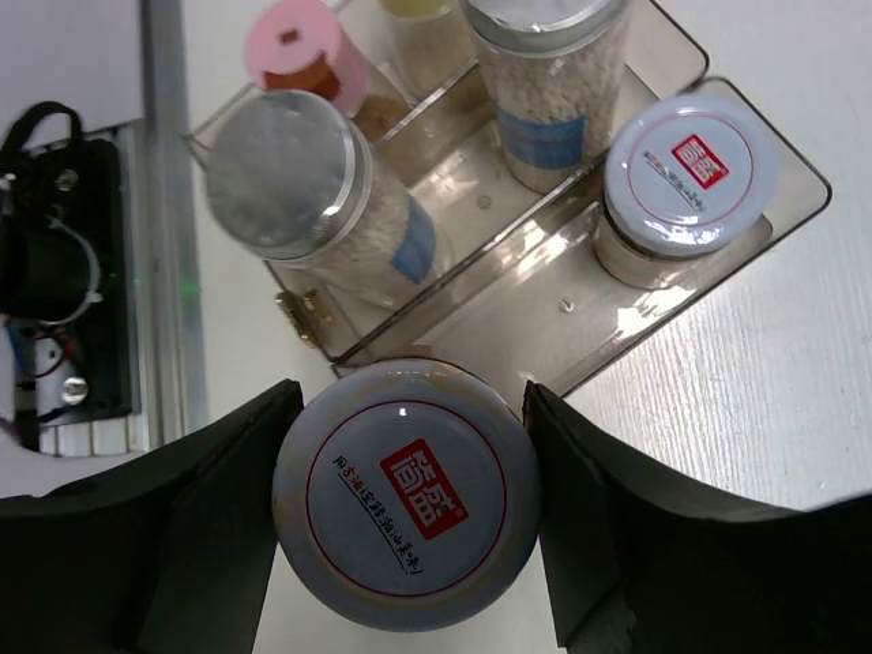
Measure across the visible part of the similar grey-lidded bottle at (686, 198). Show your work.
Actual size ≈ 6.1 cm
Edge pixels: (629, 122), (723, 247)
Size in pixels = √((723 − 629)² + (247 − 122)²) = 156 px
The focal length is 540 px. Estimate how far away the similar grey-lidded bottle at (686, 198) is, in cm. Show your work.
Depth = focal length × actual size ÷ size in pixels = 540 × 6.1 ÷ 156 = 21.1 cm
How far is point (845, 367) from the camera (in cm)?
26.9
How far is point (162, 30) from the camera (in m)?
0.388
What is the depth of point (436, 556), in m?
0.112
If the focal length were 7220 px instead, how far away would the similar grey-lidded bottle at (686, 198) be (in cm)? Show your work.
Depth = focal length × actual size ÷ size in pixels = 7220 × 6.1 ÷ 156 = 282.3 cm
